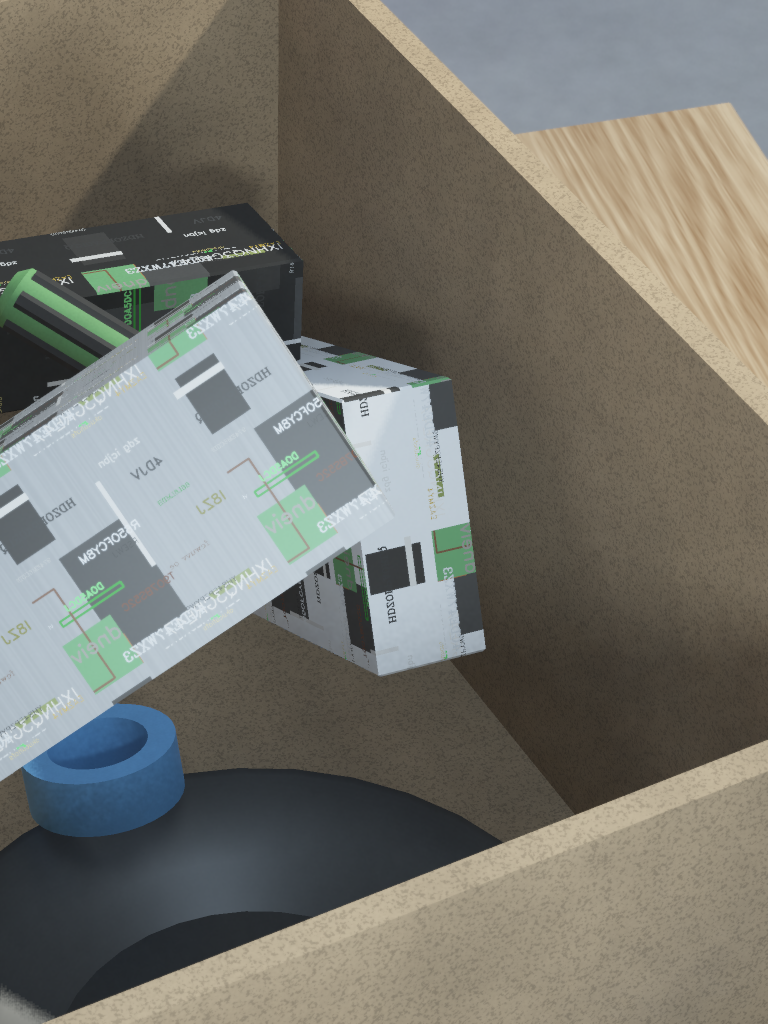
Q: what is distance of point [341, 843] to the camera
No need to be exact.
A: The camera is 105 centimeters from point [341, 843].
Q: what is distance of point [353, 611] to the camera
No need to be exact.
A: 100 centimeters, roughly.
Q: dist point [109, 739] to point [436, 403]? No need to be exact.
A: Just about 16 centimeters.
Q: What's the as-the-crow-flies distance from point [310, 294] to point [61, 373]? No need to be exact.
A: Best guess: 15 centimeters.
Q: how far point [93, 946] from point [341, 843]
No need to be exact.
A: Looks like 9 centimeters.
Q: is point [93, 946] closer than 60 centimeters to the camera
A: No
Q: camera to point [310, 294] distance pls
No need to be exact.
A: Around 114 centimeters.
